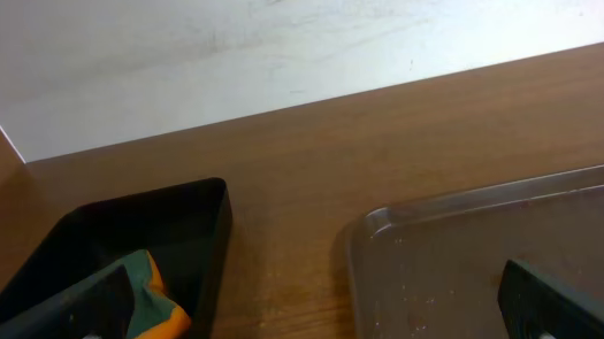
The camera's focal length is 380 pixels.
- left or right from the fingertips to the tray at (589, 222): right
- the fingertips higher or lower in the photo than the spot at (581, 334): higher
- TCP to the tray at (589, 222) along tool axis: 17 cm
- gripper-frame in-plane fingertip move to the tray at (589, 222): right: 22 cm and down: 11 cm
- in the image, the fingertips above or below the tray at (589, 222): below
